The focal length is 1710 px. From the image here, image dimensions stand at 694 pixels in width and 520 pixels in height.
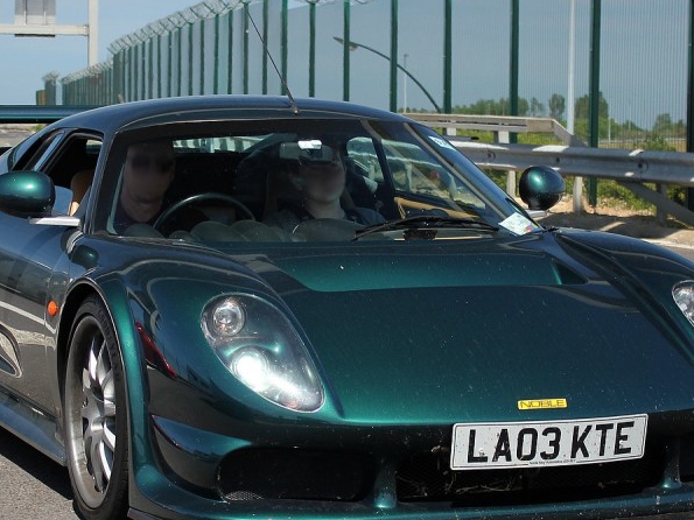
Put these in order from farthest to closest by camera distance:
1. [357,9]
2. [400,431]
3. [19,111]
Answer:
1. [357,9]
2. [19,111]
3. [400,431]

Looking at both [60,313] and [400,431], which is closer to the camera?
[400,431]

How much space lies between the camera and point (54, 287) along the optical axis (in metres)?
5.17

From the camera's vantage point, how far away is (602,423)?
168 inches

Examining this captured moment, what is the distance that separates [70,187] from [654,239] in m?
9.54

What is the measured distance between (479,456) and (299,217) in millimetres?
1505

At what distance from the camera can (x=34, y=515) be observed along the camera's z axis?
497cm

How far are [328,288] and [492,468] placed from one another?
755 mm

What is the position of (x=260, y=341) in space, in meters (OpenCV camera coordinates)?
(-0.22, 0.21, 4.36)

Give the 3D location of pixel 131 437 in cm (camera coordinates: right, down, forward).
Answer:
(-56, 46, 444)

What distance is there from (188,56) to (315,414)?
30.8 meters

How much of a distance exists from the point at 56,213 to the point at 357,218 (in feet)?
3.60

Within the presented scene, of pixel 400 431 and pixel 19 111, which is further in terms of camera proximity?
pixel 19 111

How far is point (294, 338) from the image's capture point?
4363 millimetres

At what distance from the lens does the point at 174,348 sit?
4.38m

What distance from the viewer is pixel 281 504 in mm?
4167

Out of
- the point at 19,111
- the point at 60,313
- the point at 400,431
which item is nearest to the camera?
the point at 400,431

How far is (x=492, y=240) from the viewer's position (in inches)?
207

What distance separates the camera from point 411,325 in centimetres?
451

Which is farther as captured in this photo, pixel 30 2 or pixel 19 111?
pixel 30 2

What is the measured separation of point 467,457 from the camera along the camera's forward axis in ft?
13.7

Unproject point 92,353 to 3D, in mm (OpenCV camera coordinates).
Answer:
(-724, 267, 4851)

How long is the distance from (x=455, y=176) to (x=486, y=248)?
0.70 meters
